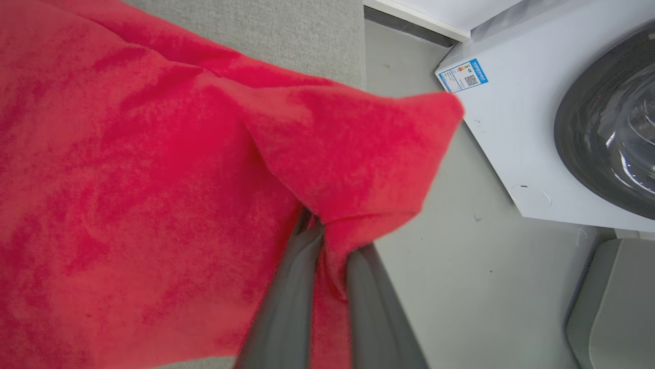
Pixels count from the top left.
So how far away from us is the surface at (342, 59) in this picture? Answer: 0.176 m
Find the distance between the surface at (287, 46) and the camera. Answer: 0.157 m
How far would I have to move to get from the surface at (287, 46) to the surface at (342, 59) in a straight line? Answer: 0.041 m
Estimate depth: the surface at (353, 40). Answer: 0.183 m
i need the depth for the surface at (334, 70) Answer: 0.172 m
If I'm looking through this camera, how far away is the surface at (277, 21)? Answer: 0.154 m
Give me the range from the camera to the surface at (344, 63). Answer: 0.177 m
If you measured straight from the surface at (353, 40) to the surface at (344, 63) with a ruler, what would you get? Answer: 0.022 m
